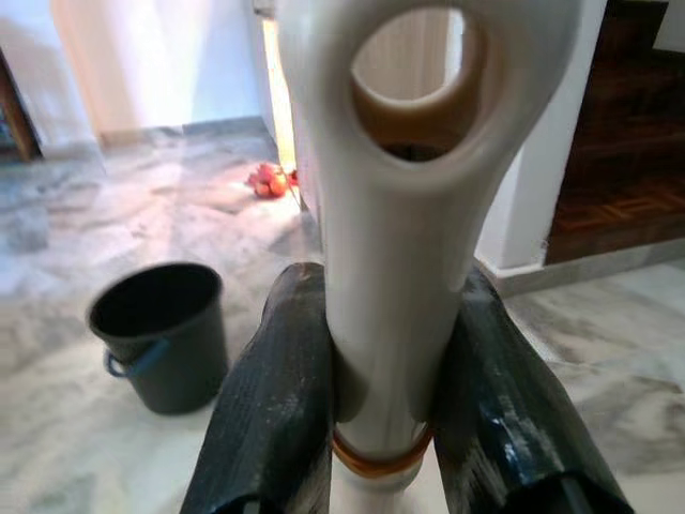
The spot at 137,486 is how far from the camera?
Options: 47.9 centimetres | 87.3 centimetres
87.3 centimetres
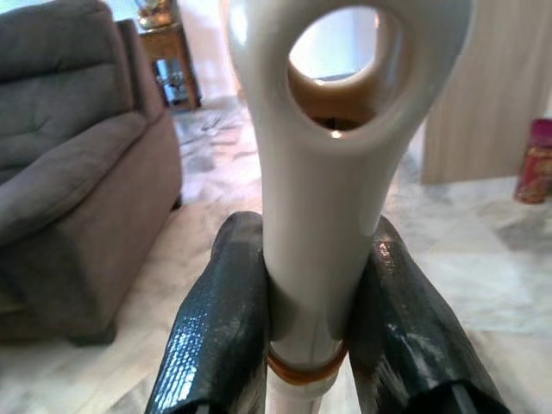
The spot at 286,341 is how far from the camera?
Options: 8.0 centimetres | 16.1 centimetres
8.0 centimetres
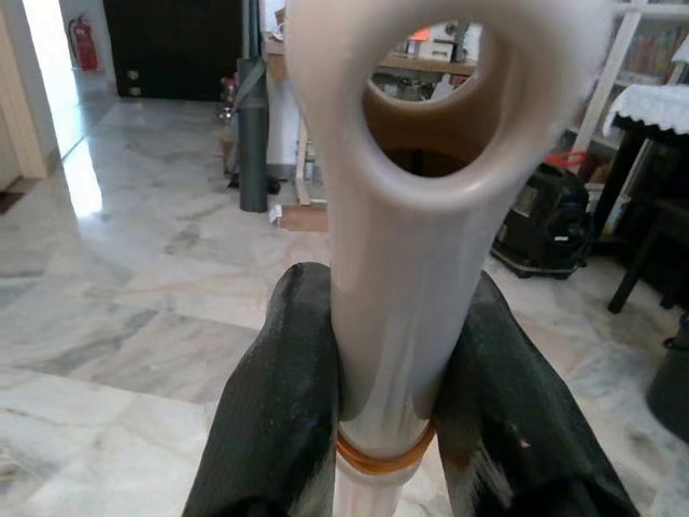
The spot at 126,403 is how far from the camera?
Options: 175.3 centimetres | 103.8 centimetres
103.8 centimetres
